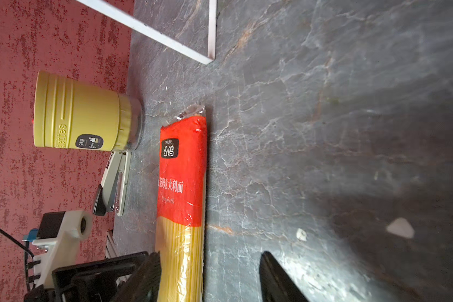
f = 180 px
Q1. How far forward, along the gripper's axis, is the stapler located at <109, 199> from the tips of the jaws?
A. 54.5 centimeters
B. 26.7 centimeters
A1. B. 26.7 centimeters

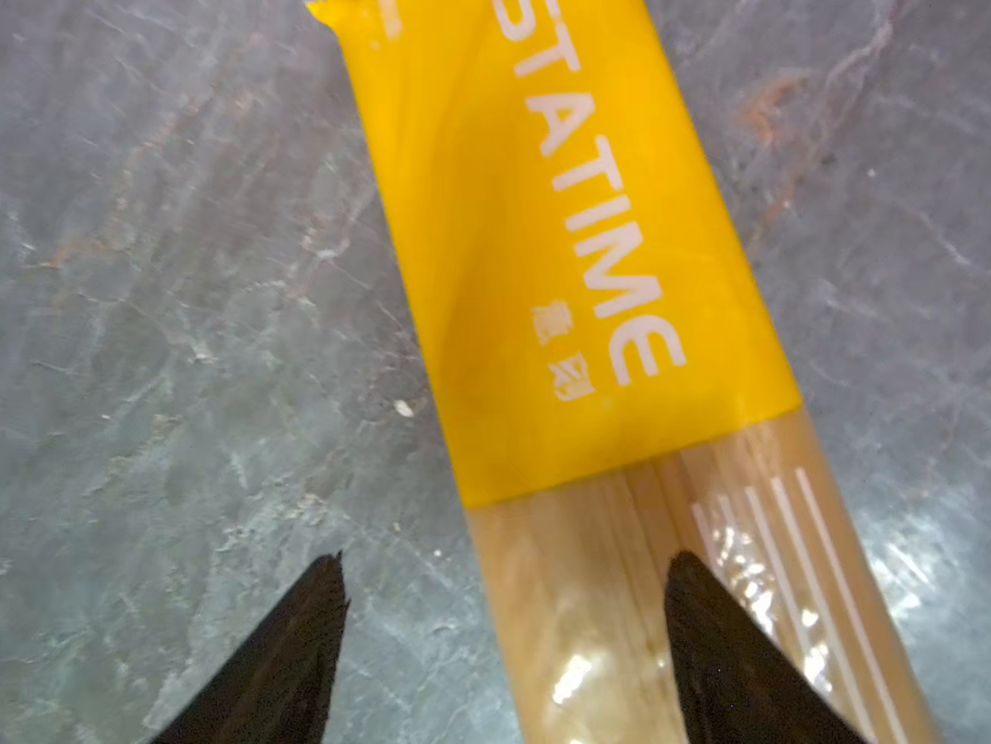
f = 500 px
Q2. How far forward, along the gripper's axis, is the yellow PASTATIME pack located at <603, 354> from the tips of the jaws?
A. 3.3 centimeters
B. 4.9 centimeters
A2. A. 3.3 centimeters

